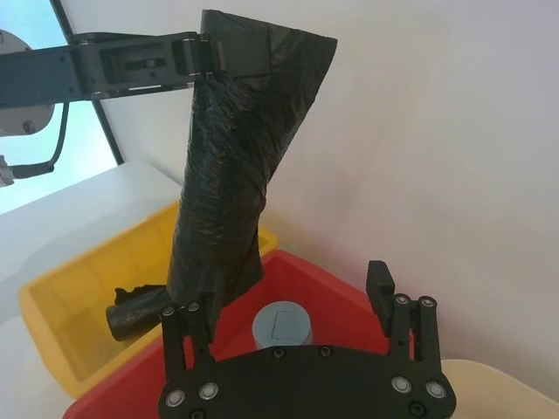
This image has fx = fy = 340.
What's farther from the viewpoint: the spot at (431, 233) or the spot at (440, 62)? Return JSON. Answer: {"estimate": "spot at (431, 233)"}
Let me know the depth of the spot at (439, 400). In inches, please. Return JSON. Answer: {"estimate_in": 3.7}
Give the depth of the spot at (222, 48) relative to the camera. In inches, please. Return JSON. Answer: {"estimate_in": 5.7}
